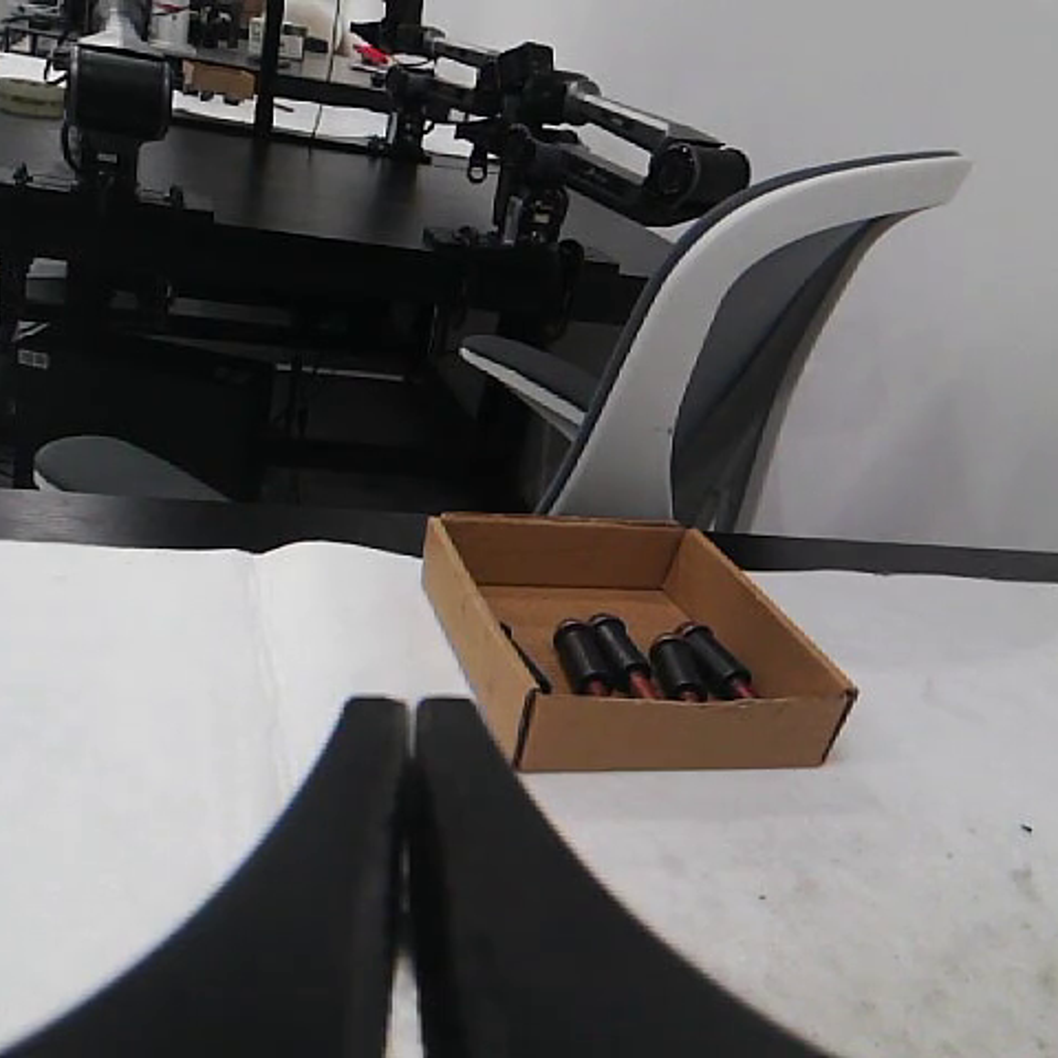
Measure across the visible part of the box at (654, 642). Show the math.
Physical size: about 16.5 cm
Opposite edges: (450, 642), (810, 642)
Size in pixels = 810 - 450 = 360 px
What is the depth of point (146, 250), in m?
1.233
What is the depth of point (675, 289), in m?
0.601
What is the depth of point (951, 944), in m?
0.396
